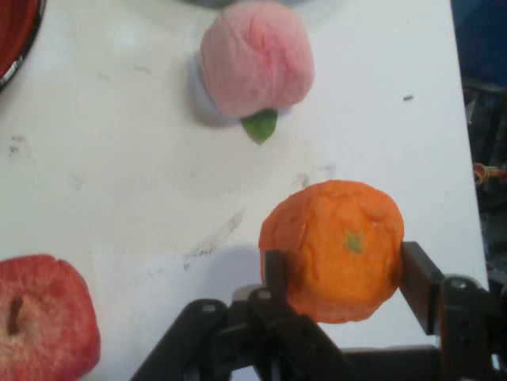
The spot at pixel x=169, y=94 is 0.0 cm above the tabletop.
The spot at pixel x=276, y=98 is 2.7 cm above the tabletop.
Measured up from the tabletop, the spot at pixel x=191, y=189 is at 0.0 cm.
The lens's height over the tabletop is 29.3 cm.
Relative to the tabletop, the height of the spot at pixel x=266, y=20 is 6.0 cm.
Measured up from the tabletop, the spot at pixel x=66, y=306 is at 6.0 cm.
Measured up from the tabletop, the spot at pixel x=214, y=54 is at 4.2 cm.
